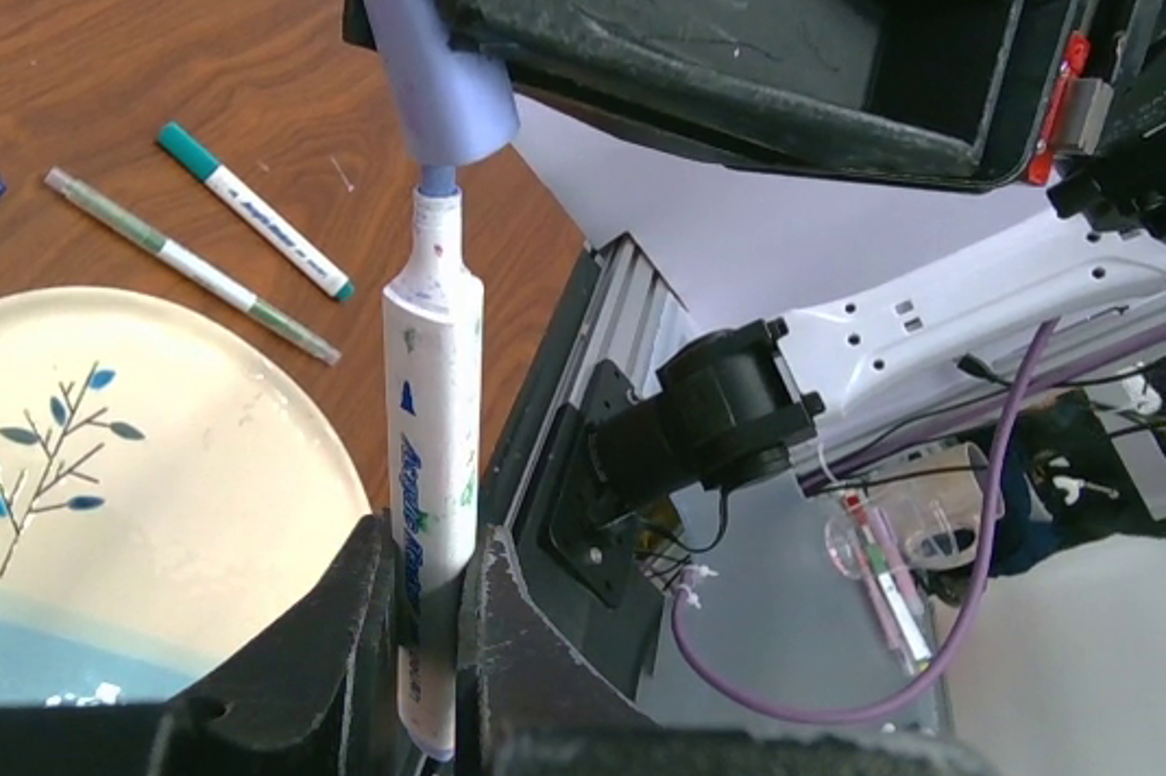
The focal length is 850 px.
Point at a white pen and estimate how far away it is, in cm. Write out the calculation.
Pixel: (175, 140)
Opposite edges: (162, 129), (350, 295)
Span in pixels = √((350 - 162)² + (295 - 129)²) = 251 px
Actual span ≈ 12.3 cm
Depth = focal length · actual span / span in pixels = 850 · 12.3 / 251 = 41.7 cm
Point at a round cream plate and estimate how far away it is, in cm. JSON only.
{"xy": [83, 491], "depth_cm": 30.3}
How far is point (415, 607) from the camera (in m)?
0.130
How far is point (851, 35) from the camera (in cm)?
11.0
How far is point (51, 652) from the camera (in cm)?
27.1
